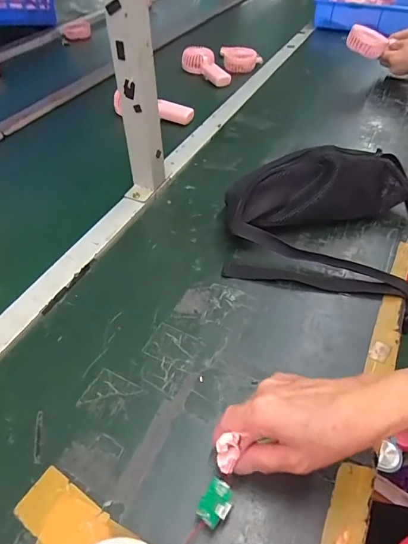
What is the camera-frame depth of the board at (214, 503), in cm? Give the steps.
Opposite edges: (228, 485), (204, 524)
True size across the view ≈ 3.6 cm
Size in pixels = √((228 − 204)² + (524 − 485)²) = 46 px
Focal length ≈ 380 px
Depth = focal length × true size ÷ size in pixels = 380 × 3.6 ÷ 46 = 29.7 cm
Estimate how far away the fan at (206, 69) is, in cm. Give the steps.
Opposite edges: (182, 53), (231, 77)
True size across the view ≈ 13.8 cm
Size in pixels = √((231 − 182)² + (77 − 53)²) = 55 px
Depth = focal length × true size ÷ size in pixels = 380 × 13.8 ÷ 55 = 95.3 cm
